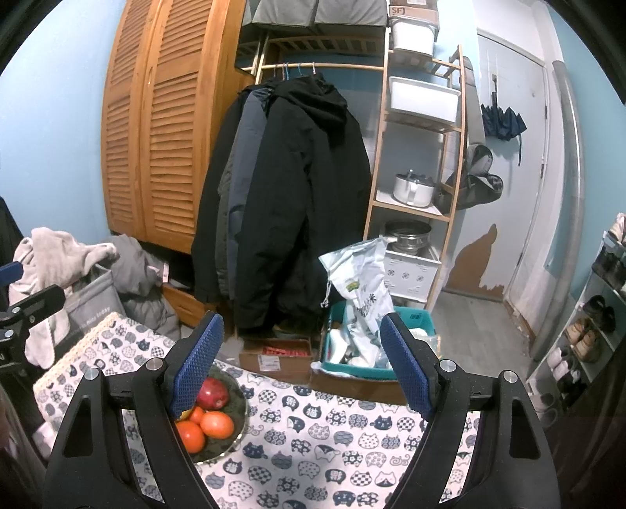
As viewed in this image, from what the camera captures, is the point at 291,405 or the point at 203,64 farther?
the point at 203,64

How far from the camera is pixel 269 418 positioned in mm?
387

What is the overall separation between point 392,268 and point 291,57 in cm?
100.9

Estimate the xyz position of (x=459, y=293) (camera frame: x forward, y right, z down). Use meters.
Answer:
(1.548, 1.200, 0.309)

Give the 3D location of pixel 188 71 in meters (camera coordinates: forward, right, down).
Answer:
(0.571, -0.381, -0.607)

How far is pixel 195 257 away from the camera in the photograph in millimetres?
748

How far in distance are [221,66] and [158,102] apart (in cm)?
29.3

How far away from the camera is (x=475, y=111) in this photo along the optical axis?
0.593 m

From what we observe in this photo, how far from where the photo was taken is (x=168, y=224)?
837mm

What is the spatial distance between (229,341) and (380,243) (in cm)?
79.9

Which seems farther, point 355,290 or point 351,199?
point 351,199

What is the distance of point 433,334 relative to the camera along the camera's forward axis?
65.8cm

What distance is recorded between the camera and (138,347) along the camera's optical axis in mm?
500

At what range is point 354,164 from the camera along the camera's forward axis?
2.684 ft

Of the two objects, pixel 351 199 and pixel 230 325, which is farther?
pixel 230 325

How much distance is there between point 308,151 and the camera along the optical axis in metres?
0.612

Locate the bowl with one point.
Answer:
(238, 426)

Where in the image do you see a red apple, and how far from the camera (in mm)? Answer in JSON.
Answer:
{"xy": [212, 392], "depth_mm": 388}

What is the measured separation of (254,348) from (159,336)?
441 millimetres
